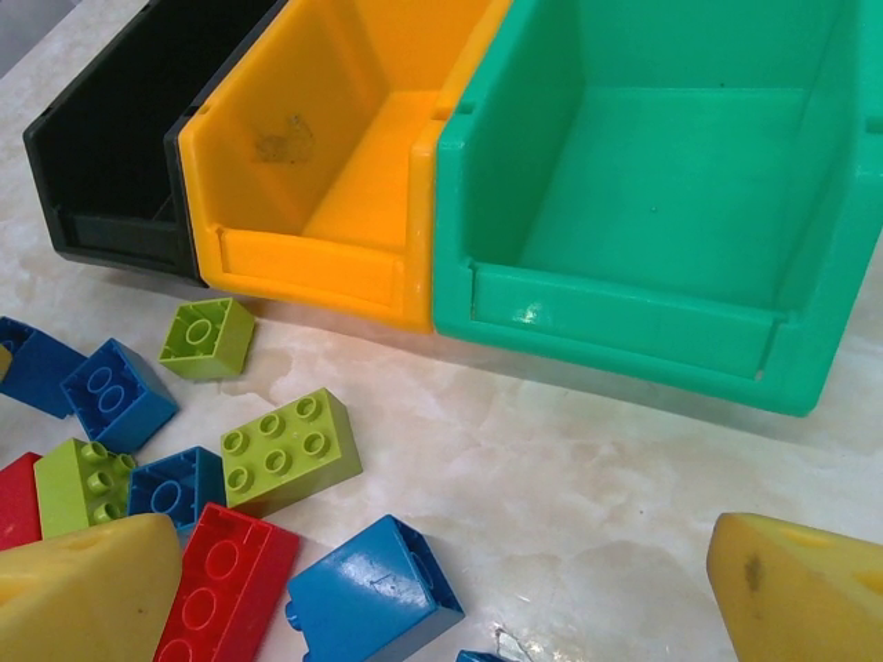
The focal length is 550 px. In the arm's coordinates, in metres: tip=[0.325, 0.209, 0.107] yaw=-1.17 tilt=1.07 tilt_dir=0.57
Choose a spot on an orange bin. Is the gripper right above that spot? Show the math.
Orange bin: pixel (324, 269)
Spot straight below the gripper: (536, 610)
Error right in the image ≈ -0.067 m
Error up in the image ≈ 0.124 m
Image right, in the arm's axes = (cos(yaw), sin(yaw)) = (cos(-1.17), sin(-1.17)) = (0.390, -0.921)
Image up, in the arm's axes = (-sin(yaw), cos(yaw)) = (0.921, 0.390)
Move = error right × image right + error up × image up = -0.067 × (0.390, -0.921) + 0.124 × (0.921, 0.390) = (0.088, 0.110) m
New position = tip + move = (0.325, 0.209) + (0.088, 0.110) = (0.413, 0.319) m
Length of the move = √(0.088² + 0.110²) = 0.141 m
Lined up (within 0.02 m)? 0.141 ≥ 0.02, so no
